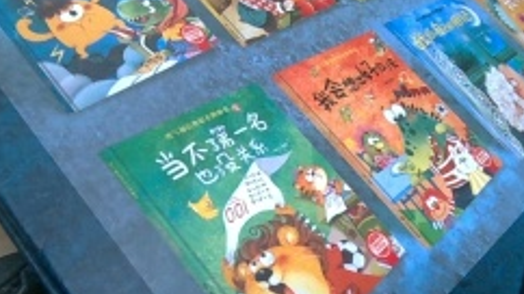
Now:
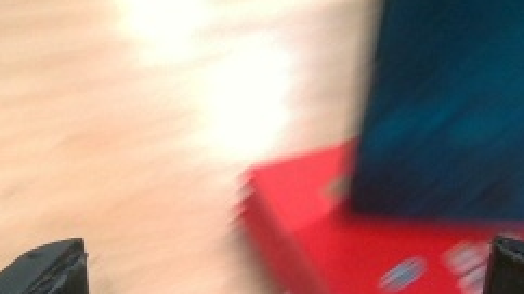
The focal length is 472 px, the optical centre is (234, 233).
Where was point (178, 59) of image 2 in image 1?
out of view
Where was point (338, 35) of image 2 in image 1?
out of view
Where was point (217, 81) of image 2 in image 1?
out of view
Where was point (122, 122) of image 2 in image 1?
out of view
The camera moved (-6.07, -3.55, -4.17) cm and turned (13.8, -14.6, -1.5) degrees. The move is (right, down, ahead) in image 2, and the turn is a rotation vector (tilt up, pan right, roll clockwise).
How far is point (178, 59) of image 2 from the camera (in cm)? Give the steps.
Same point in image 1: out of view, so can't triangulate
Depth ≈ 30.7 cm
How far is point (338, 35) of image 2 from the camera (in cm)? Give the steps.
Same point in image 1: out of view, so can't triangulate
Depth ≈ 35.0 cm
